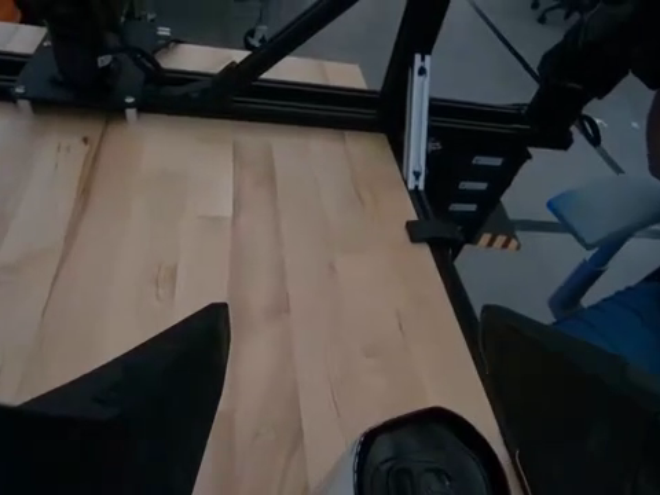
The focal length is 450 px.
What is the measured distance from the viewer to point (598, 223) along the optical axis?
58.9 cm

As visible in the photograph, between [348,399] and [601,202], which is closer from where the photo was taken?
[348,399]

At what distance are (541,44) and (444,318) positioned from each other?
3949mm

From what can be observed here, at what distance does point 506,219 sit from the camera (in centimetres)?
193.4

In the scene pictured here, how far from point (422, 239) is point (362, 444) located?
0.324 metres

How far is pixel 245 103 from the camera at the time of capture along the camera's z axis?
53.5cm

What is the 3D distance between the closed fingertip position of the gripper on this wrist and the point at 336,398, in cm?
23.2

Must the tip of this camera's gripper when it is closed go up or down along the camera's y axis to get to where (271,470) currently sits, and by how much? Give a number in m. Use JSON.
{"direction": "down", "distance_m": 0.123}

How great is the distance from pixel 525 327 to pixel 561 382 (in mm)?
16

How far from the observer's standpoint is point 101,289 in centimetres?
34.4

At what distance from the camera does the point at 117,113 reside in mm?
498

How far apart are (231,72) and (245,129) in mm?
65

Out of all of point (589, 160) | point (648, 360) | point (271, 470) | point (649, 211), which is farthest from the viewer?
point (589, 160)

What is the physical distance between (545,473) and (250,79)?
1.625 feet

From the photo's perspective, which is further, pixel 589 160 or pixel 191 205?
pixel 589 160

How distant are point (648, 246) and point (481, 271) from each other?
0.915 metres

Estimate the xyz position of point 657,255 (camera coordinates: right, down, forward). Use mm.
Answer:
(1464, 34, 1986)

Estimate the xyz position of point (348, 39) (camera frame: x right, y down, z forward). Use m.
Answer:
(0.112, -1.275, 2.729)

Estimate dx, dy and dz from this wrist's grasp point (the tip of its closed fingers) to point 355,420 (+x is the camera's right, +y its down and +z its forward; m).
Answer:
(0.009, 0.103, 0.206)

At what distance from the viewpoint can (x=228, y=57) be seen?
0.635m

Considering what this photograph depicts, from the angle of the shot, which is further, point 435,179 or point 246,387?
point 435,179

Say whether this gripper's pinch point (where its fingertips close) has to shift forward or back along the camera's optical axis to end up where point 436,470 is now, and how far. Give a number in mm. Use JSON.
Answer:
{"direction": "forward", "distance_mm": 39}

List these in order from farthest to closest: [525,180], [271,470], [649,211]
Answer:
1. [525,180]
2. [649,211]
3. [271,470]

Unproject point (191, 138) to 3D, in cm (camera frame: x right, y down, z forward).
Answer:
(-15.5, -12.2, 49.6)

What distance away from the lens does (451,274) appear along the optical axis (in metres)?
0.435

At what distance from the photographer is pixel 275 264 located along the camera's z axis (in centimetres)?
39.8

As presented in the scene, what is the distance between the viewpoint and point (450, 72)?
9.594ft
